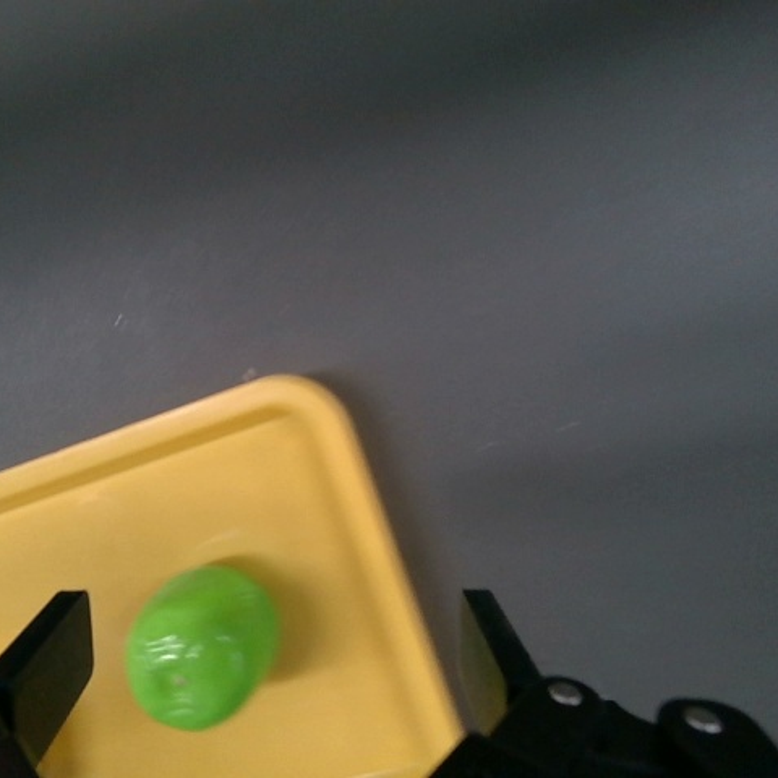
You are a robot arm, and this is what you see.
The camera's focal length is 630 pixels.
Could you tell me the width of the apple seen at 200,647? No need to be exact. Say it as you would aloud. Answer: eight centimetres
camera to the apple seen at 200,647 distance pls
No need to be exact. Say it as you would aloud. Answer: twenty-eight centimetres
